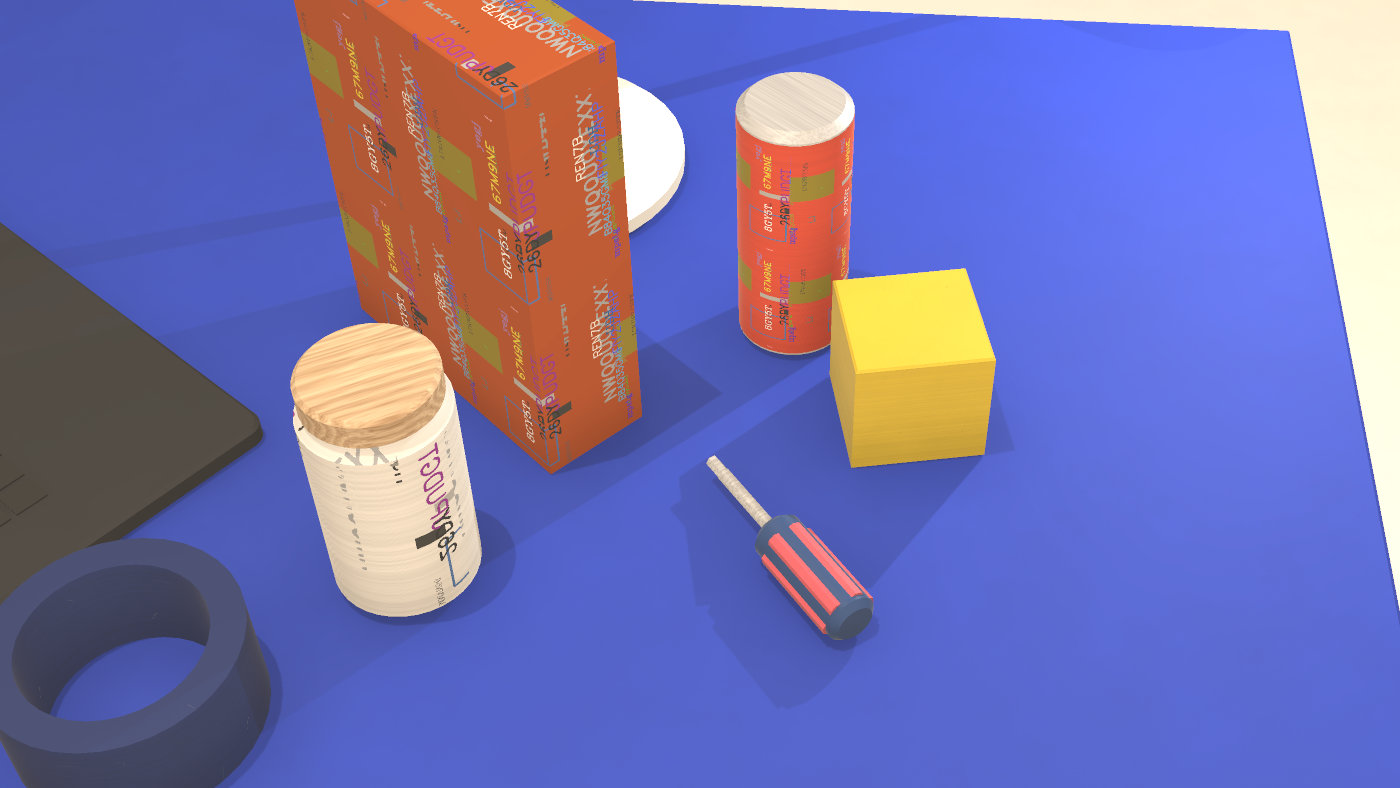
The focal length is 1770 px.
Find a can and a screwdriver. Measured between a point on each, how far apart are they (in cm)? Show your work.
Can: at (792, 208), depth ≈ 79.3 cm
Screwdriver: at (805, 566), depth ≈ 73.8 cm
Gap across the image ≈ 15.5 cm
Depth gap = 79.3 − 73.8 = 5.5 cm
Distance = √(gap across the image² + depth gap²) = √(15.5² + 5.5²) = 16.4 cm
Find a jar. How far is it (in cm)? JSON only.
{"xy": [387, 468], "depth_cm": 68.4}
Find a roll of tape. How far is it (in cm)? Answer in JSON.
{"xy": [110, 616], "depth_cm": 73.4}
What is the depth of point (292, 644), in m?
0.75
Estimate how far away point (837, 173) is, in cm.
78.8
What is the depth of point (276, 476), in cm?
81.5
